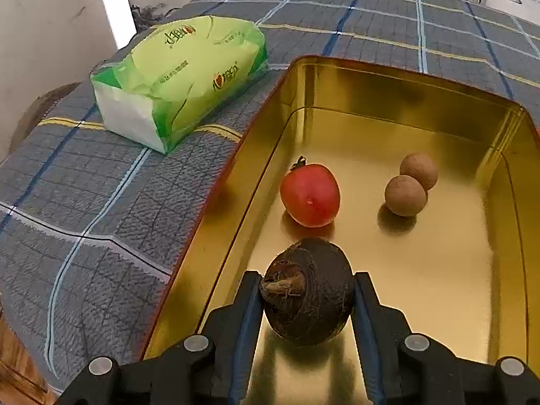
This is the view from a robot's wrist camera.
Prompt: What's the depth to the red tomato at [310, 198]? I need it in centimeters. Return JSON.
Response: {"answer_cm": 16.8}

Prompt: How much jaw opening does the red tomato at [310, 198] require? I need it in centimeters. Return JSON.
Response: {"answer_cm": 3.3}

